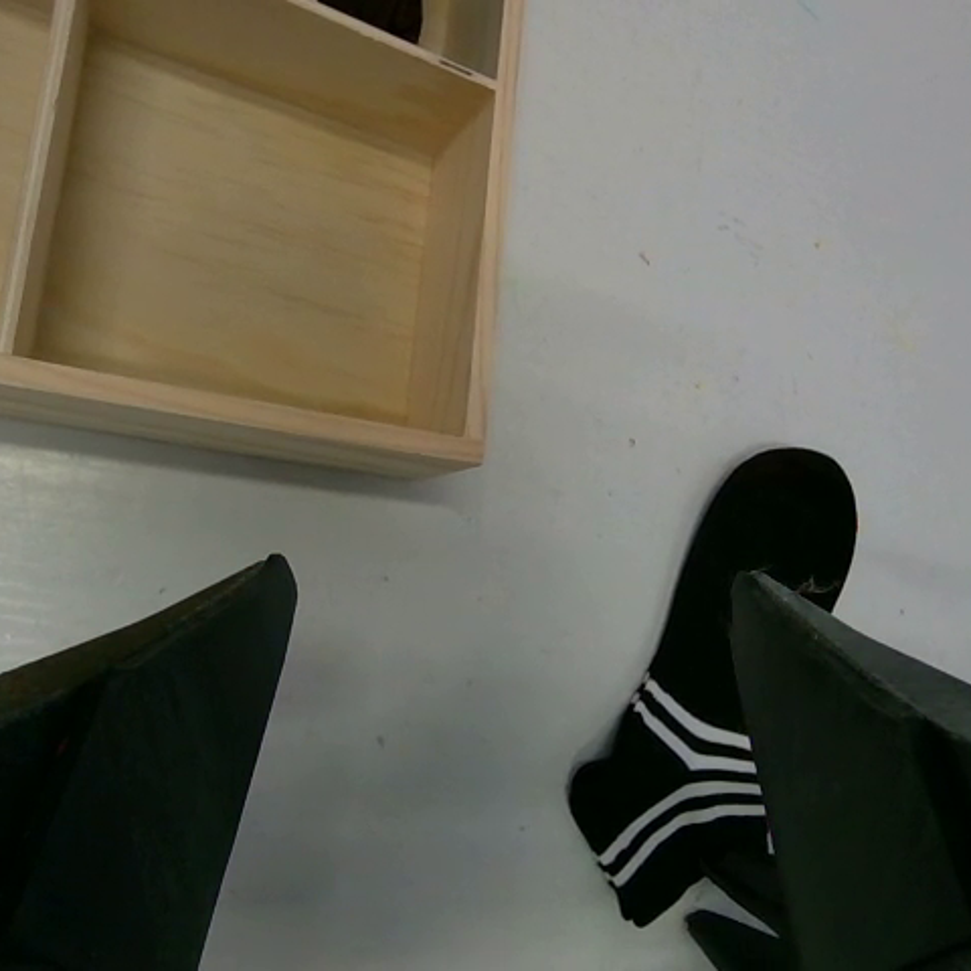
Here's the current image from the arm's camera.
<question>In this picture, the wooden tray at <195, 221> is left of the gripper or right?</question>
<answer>Left.</answer>
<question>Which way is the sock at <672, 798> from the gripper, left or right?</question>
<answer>Right.</answer>
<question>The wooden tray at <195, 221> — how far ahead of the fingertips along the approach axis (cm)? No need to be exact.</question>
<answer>12 cm.</answer>
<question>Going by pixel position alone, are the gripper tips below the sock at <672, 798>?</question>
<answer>No.</answer>
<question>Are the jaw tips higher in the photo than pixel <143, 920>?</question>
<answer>Yes.</answer>
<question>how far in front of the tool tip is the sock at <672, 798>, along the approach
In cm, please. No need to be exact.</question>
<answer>2 cm.</answer>
